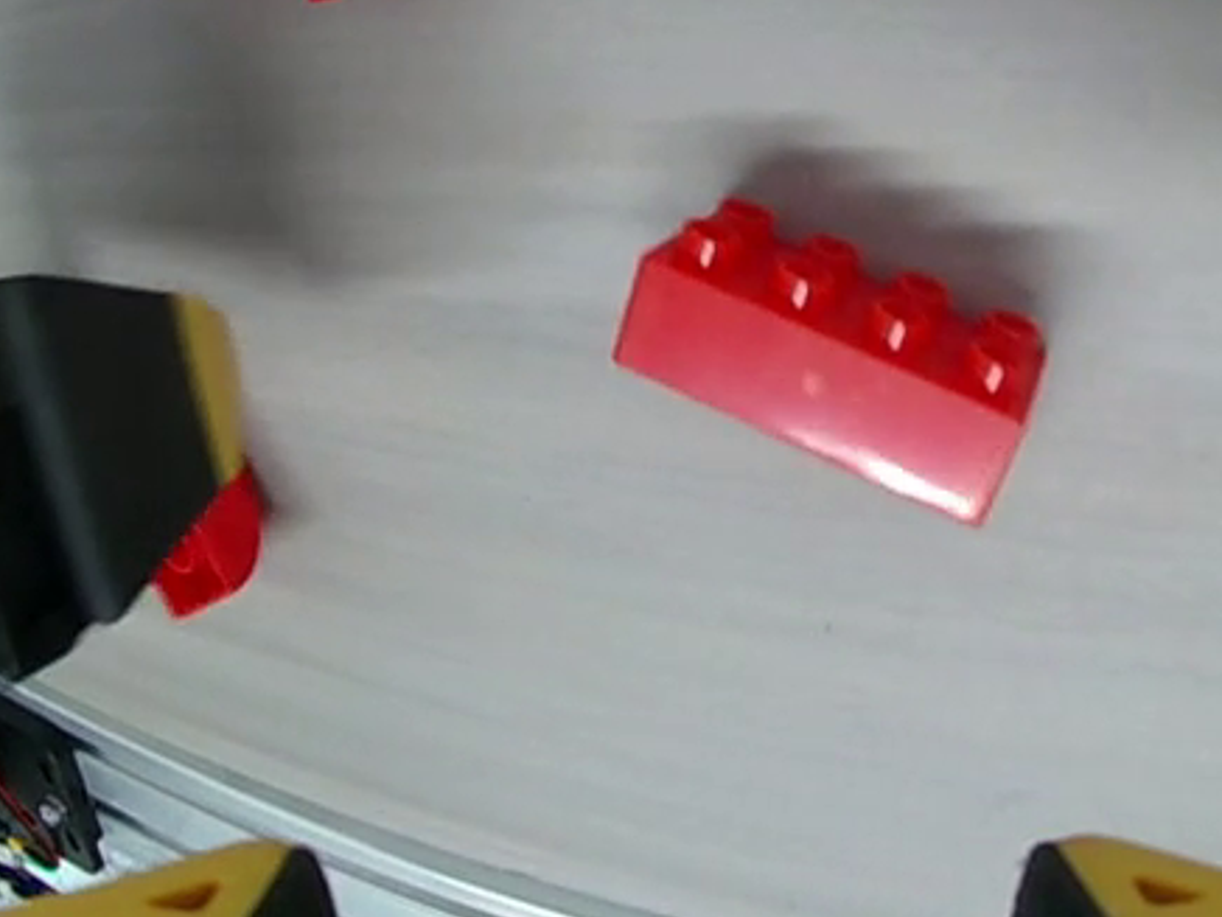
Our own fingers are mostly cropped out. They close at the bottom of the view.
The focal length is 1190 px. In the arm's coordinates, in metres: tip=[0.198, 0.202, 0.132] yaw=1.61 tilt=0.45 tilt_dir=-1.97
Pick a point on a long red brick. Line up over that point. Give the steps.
Long red brick: pixel (828, 360)
Spot straight below the gripper: (956, 494)
Offset right in the picture ≈ -0.020 m
Offset up in the picture ≈ 0.018 m
Picture right, in the arm's axes = (cos(yaw), sin(yaw)) = (cos(1.61), sin(1.61)) = (-0.039, 0.999)
Picture up, in the arm's axes = (-sin(yaw), cos(yaw)) = (-0.999, -0.039)
Move = offset right · picture right + offset up · picture up = -0.020 · (-0.039, 0.999) + 0.018 · (-0.999, -0.039) = (-0.017, -0.021) m
Target = tip + move = (0.198, 0.202) + (-0.017, -0.021) = (0.181, 0.181) m
Distance to move = √((-0.017)² + (-0.021)²) = 0.027 m
Lined up already (within 0.02 m)? 0.027 ≥ 0.02, so no
